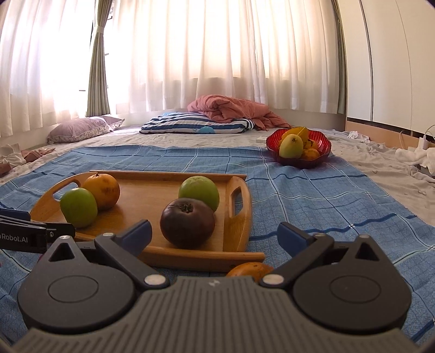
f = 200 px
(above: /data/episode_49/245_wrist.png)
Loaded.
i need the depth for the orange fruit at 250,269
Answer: 13.8 cm
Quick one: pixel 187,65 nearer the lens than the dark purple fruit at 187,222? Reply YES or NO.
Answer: NO
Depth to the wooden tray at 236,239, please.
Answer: 21.6 cm
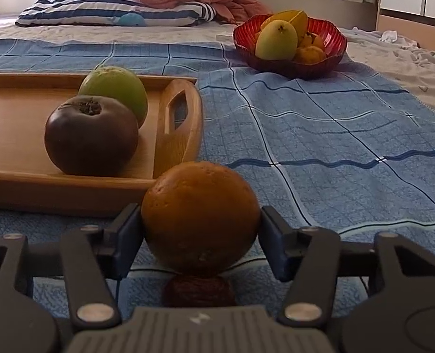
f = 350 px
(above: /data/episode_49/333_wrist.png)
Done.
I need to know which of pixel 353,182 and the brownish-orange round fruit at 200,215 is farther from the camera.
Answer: pixel 353,182
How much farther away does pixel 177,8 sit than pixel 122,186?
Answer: 89.3 cm
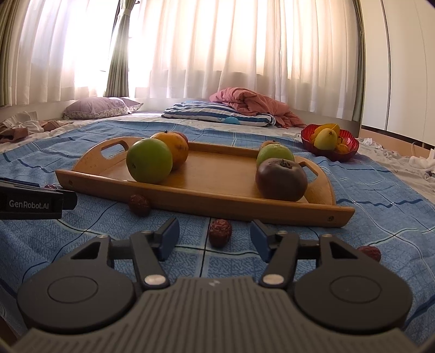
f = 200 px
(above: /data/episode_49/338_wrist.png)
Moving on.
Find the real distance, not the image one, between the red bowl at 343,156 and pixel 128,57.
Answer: 187.3 cm
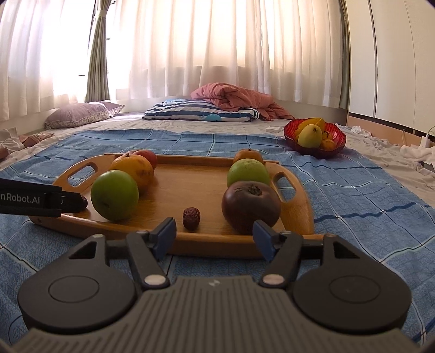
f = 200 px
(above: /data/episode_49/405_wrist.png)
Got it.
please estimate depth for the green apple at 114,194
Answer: 20.1 cm
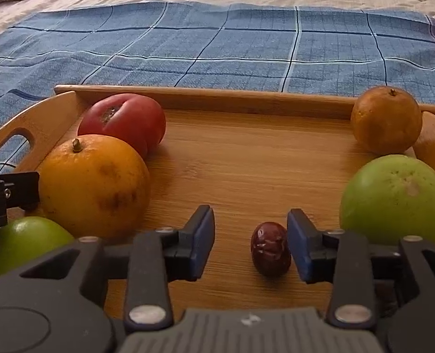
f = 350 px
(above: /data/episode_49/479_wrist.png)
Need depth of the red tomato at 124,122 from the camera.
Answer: 23.1 cm
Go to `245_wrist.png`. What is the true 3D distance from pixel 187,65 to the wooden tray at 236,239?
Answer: 168.5 cm
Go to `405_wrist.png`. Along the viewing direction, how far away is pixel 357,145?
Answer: 72.1 cm
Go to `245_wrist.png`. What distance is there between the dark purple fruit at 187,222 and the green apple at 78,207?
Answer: 15.4 cm
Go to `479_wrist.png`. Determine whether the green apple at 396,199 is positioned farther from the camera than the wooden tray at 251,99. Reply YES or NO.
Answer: NO
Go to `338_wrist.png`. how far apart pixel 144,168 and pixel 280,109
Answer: 140.2 cm
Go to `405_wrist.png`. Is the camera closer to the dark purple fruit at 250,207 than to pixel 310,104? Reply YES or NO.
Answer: YES
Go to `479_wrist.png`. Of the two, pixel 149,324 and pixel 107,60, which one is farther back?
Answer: pixel 107,60
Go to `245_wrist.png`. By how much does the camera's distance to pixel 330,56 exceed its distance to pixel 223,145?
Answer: 56.3 cm
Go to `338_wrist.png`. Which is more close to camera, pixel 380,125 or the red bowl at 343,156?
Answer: the red bowl at 343,156
